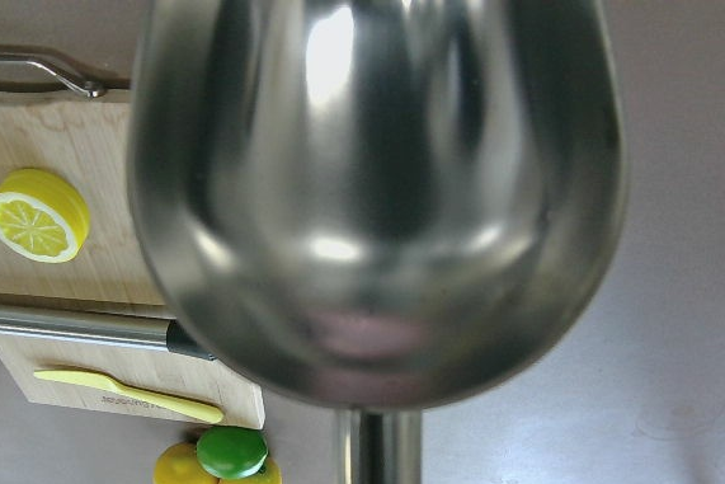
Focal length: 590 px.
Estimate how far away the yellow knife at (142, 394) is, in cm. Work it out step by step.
True span ≈ 15.9 cm
Edges: (47, 369), (222, 415)
Span in the image = √((222 - 47)² + (415 - 369)²) = 181 px
Depth = focal length · true span / span in the image = 590 · 15.9 / 181 = 51.8 cm
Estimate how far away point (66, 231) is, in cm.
37.1
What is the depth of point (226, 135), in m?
0.118
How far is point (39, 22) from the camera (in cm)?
31.3
